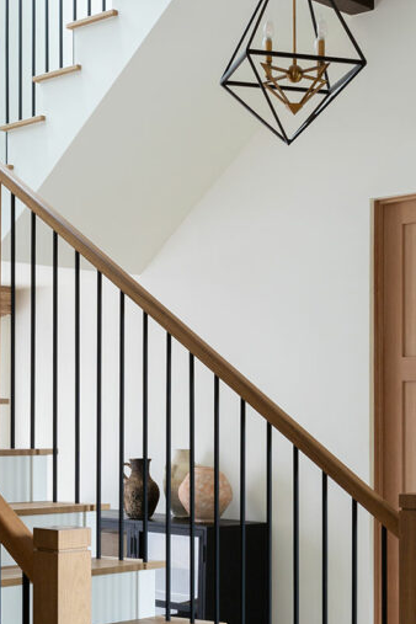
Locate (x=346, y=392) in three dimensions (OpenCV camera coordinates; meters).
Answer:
(0.60, 0.35, 5.30)

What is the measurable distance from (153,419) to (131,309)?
59 cm

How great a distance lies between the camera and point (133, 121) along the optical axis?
535 centimetres

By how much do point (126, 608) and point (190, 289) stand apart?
2520 mm

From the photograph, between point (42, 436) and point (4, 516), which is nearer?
point (4, 516)

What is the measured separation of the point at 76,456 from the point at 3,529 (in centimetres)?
169

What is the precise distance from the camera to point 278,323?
560 centimetres

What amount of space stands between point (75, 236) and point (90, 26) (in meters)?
1.62

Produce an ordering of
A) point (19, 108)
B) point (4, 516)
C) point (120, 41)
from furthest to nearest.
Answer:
1. point (19, 108)
2. point (120, 41)
3. point (4, 516)

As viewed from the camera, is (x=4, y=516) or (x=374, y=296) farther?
(x=374, y=296)

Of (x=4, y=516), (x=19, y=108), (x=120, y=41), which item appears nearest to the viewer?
(x=4, y=516)

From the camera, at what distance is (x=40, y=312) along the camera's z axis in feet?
22.4

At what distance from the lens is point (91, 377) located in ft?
19.6

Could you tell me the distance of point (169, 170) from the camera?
570 cm

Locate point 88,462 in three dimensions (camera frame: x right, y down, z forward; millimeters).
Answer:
(-635, 795, 6487)

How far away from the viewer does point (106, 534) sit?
5787 millimetres

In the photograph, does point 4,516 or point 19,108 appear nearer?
point 4,516

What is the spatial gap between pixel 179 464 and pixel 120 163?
1.39 meters

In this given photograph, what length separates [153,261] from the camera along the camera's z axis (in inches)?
243

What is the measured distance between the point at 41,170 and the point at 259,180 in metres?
1.01

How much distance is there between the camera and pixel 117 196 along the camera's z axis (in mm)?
5694

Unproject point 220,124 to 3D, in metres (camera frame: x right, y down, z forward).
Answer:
(0.06, -0.84, 5.65)

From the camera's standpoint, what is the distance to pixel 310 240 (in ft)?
18.0
